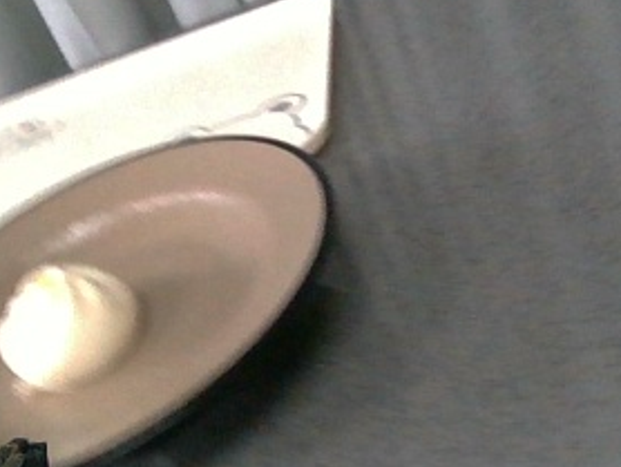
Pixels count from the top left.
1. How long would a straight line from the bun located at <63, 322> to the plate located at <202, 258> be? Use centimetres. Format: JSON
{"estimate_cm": 7.9}
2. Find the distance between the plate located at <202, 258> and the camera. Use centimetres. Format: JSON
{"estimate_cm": 40.5}
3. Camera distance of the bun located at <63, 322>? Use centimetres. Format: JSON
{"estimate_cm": 34.6}
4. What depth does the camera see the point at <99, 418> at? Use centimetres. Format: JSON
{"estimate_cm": 33.3}
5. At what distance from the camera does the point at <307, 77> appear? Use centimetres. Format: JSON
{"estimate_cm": 58.6}
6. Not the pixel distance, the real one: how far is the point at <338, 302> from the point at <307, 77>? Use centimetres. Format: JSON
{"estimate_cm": 24.6}
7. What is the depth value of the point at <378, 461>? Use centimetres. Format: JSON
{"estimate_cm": 29.6}
